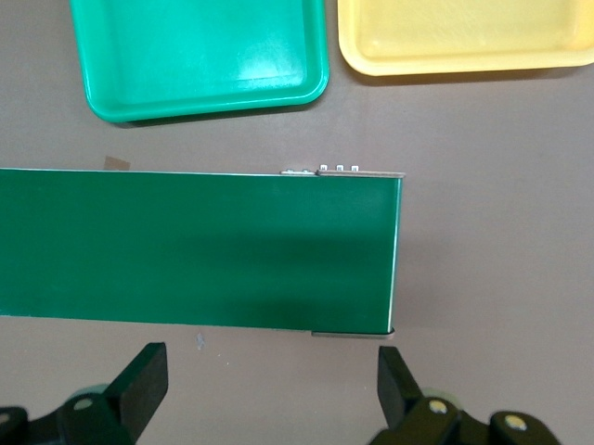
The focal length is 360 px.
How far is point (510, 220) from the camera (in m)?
0.392
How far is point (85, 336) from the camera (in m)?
0.437
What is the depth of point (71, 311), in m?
0.354
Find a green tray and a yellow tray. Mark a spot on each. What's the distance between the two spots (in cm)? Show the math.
Green tray: at (160, 57), depth: about 38.2 cm
Yellow tray: at (391, 37), depth: about 36.7 cm
Offset in the image plane: about 24.4 cm
Depth offset = 38.2 - 36.7 = 1.5 cm
Total distance = sqrt(offset in the image plane^2 + depth offset^2) = sqrt(24.4^2 + 1.5^2) = 24.4 cm
